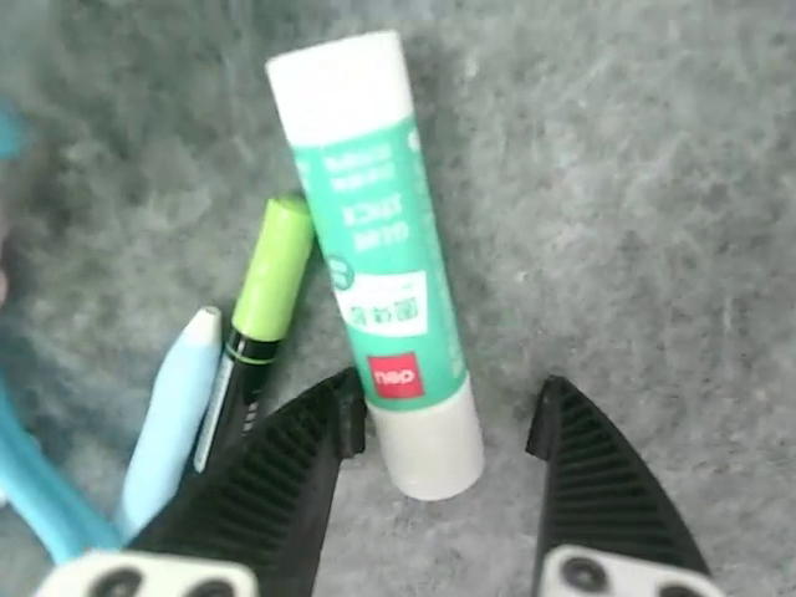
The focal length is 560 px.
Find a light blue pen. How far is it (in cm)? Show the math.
Location: (168, 412)
Edges: (146, 416), (197, 432)
Size in pixels = √((197 - 146)² + (432 - 416)²) = 53 px
Actual size ≈ 1.0 cm
Depth = focal length × actual size / size in pixels = 560 × 1.0 / 53 = 10.6 cm
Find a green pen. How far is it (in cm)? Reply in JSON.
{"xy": [263, 312], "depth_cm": 10.0}
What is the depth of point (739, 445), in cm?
12.8
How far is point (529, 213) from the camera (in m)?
0.104
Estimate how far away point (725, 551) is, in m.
0.142
